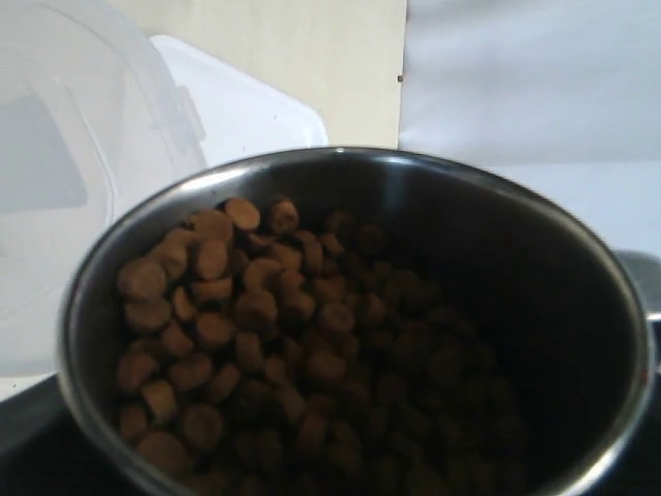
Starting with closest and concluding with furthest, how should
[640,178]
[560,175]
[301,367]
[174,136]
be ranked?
[301,367] → [174,136] → [640,178] → [560,175]

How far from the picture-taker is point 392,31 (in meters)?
0.609

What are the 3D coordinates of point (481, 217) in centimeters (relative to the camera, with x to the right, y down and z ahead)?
(3.5, -0.2, 11.9)

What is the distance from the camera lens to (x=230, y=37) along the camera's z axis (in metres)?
0.386

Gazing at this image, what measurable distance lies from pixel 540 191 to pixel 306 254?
17.23 inches

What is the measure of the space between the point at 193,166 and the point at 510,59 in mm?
496

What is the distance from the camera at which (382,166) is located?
126 mm

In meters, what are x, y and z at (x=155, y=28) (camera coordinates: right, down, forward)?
(-0.112, -0.128, 0.330)

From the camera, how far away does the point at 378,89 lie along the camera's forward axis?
575 millimetres

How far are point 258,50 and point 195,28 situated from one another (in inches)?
2.53

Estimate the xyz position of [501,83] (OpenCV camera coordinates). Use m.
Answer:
(0.185, -0.156, 0.552)

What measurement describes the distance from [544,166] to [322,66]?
0.239m

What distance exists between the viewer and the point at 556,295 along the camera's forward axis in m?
0.106

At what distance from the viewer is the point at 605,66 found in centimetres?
49.0

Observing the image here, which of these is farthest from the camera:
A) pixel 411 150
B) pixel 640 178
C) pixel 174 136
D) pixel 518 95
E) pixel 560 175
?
pixel 411 150

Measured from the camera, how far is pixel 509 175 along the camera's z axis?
1.730 ft

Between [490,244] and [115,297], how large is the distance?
83mm

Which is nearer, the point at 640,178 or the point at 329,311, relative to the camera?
the point at 329,311

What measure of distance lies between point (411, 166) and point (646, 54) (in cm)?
46.1

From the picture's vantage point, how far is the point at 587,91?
496 millimetres

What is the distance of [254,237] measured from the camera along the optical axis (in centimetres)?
12.2

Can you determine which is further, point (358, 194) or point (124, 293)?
point (358, 194)

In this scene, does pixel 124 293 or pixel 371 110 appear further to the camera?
pixel 371 110
